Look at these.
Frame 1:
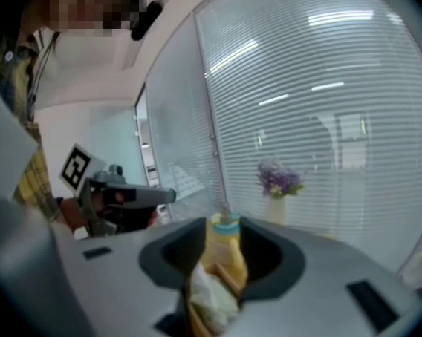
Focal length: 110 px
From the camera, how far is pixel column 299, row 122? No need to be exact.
309 mm

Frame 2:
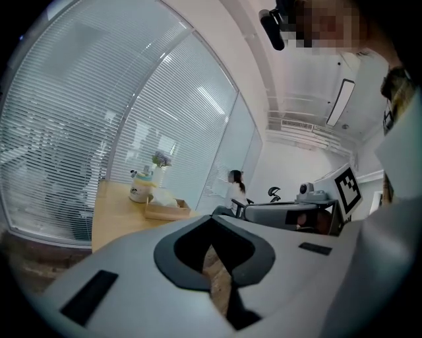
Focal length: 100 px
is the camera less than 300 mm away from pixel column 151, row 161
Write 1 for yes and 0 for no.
0

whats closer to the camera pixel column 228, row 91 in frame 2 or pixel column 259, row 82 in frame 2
Pixel column 228, row 91 in frame 2

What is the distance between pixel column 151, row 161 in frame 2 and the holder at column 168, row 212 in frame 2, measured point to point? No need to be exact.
481 mm

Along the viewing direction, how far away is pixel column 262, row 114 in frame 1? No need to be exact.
396 mm

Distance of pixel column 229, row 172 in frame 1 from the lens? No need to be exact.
585 mm

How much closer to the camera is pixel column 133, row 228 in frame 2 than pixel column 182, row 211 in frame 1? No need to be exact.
840 mm

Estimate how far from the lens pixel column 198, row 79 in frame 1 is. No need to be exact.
579 mm

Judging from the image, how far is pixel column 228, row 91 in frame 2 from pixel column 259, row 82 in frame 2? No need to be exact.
1256 mm

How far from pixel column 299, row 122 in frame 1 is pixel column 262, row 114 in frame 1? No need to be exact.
145 mm

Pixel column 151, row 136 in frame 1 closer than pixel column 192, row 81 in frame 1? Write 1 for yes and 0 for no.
0

